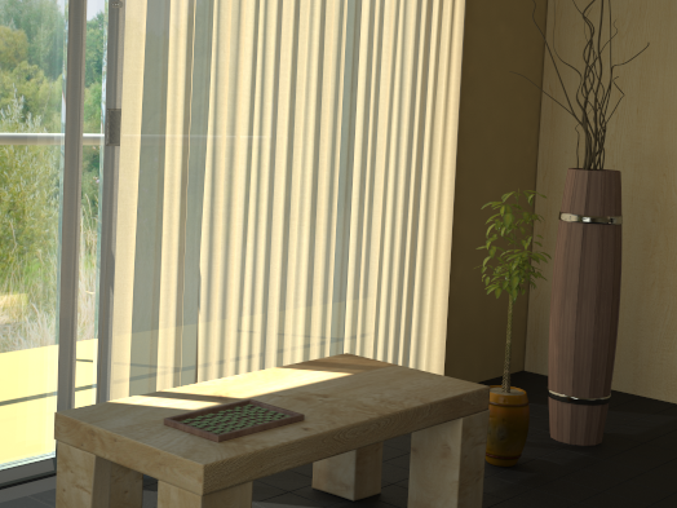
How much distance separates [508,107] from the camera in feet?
16.3

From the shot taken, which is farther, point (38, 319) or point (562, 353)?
point (562, 353)

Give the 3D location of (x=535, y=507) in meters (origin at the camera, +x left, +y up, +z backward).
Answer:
(-0.58, -0.75, -3.50)

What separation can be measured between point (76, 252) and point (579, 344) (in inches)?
70.6

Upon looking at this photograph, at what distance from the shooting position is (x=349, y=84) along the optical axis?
408 cm

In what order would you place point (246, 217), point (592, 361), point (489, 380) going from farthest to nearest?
point (489, 380) > point (592, 361) > point (246, 217)

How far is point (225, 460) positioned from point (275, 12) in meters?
1.78

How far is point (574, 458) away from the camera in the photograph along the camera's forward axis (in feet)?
13.2

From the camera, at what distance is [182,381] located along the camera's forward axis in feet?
11.8

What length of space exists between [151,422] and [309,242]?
4.69 feet

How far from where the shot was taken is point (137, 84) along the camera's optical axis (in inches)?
130

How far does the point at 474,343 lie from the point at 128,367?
1982 mm

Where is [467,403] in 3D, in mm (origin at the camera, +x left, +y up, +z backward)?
(-346, -406, -3183)

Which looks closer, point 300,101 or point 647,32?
point 300,101

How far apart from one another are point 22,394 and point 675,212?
9.17 ft

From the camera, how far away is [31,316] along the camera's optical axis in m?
3.37

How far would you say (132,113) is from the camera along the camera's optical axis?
10.8 ft

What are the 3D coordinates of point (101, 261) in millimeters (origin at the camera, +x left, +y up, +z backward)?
(748, -25, -3576)

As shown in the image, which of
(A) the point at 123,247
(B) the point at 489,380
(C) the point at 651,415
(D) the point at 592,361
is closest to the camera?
(A) the point at 123,247

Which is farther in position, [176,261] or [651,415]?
[651,415]

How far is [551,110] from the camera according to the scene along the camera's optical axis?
16.9 ft

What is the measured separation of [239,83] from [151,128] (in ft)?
1.26

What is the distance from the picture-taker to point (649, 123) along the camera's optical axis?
16.0 feet
